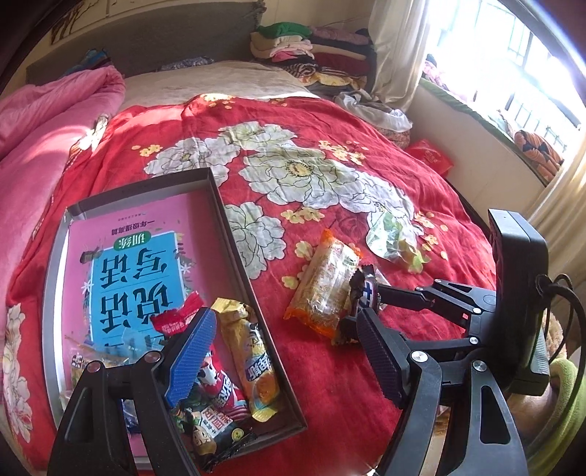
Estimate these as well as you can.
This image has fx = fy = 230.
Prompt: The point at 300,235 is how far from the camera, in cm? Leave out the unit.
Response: 25.3

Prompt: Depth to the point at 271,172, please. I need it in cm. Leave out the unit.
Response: 32.0

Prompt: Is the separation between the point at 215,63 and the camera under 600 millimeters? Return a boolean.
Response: false

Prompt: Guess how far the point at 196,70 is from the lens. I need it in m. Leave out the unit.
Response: 0.933

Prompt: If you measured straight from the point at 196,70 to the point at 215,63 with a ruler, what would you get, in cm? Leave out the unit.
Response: 33.9

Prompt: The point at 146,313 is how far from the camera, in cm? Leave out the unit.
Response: 17.6

